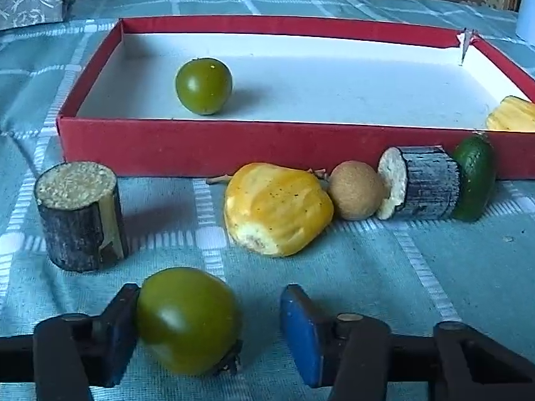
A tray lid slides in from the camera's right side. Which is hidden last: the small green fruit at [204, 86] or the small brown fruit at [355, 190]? the small green fruit
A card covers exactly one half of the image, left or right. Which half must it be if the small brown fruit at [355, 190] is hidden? right
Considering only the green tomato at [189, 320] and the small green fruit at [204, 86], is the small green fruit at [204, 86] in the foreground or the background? the background
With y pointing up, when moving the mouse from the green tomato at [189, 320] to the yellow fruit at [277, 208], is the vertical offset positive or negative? positive
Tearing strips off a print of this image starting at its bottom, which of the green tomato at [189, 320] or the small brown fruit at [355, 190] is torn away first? the green tomato
